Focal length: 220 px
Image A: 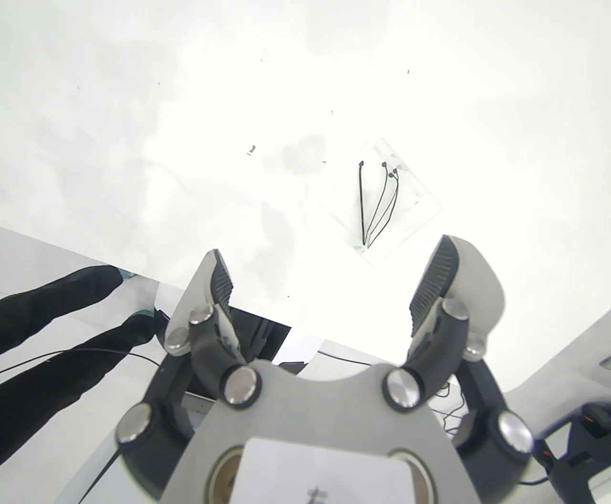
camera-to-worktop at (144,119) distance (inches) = 8
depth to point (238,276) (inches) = 11
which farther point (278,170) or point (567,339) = point (567,339)
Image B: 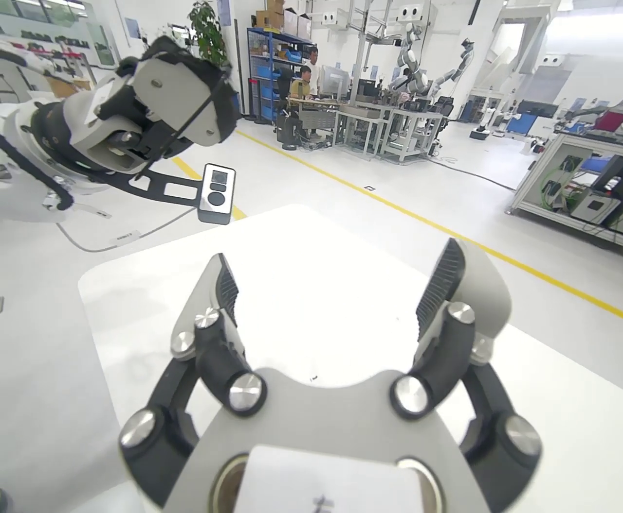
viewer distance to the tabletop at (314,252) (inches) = 24
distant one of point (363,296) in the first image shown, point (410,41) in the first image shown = point (363,296) in the first image shown
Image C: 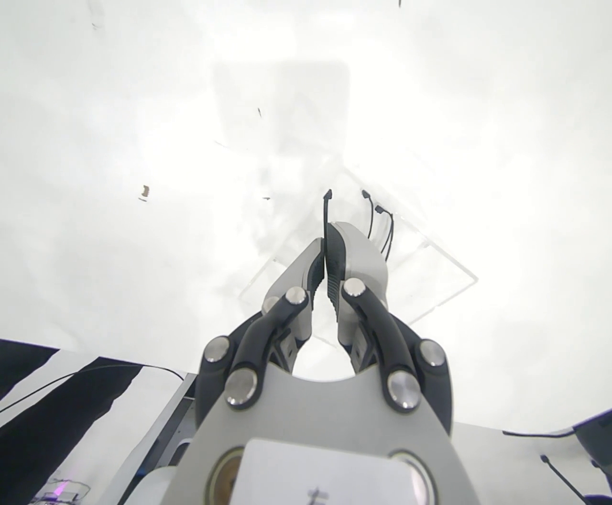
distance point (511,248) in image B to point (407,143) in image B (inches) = 94
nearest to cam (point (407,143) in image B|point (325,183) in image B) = point (325,183) in image B
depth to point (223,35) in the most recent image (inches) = 4
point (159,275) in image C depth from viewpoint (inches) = 7
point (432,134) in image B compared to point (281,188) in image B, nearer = point (281,188) in image B
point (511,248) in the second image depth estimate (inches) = 83
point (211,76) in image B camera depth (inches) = 6
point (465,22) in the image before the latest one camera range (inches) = 181
